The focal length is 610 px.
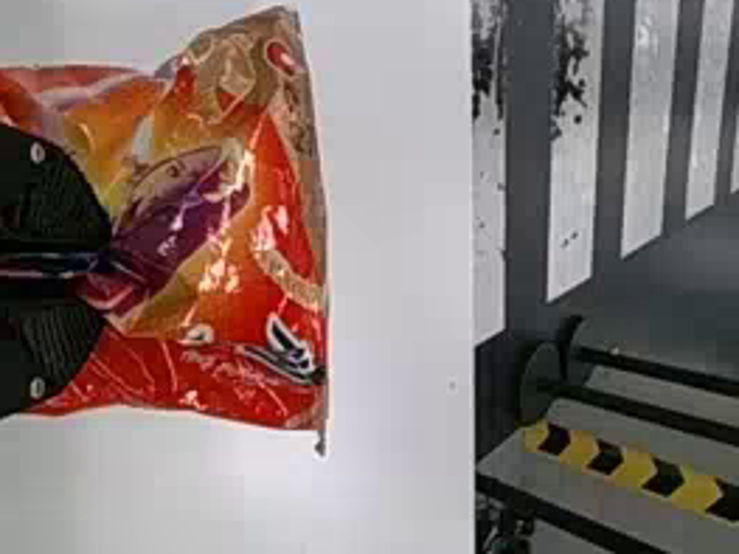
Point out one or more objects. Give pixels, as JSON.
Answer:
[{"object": "red bag", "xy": [251, 189]}]

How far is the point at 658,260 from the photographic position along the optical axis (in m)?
3.40

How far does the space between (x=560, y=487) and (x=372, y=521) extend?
2143 millimetres

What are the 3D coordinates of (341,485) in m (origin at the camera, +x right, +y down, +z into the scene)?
(-0.021, 0.149, 0.439)

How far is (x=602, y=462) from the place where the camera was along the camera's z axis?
227.7cm

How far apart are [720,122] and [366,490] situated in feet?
13.53

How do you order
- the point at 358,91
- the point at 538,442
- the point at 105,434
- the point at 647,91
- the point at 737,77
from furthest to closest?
the point at 737,77
the point at 647,91
the point at 538,442
the point at 358,91
the point at 105,434

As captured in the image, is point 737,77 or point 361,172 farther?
point 737,77

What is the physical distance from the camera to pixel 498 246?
2088 mm

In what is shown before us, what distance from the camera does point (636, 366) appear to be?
2.53 m

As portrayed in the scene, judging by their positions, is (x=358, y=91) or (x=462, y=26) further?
(x=462, y=26)

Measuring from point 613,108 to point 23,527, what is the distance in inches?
109.01

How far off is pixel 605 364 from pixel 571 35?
1.29 m

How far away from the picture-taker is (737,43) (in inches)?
153.28

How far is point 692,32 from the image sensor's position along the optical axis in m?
3.23

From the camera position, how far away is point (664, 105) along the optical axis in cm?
309.8

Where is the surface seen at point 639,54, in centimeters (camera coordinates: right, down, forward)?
(115.7, -96.4, 275.9)

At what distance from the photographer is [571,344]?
2606 mm
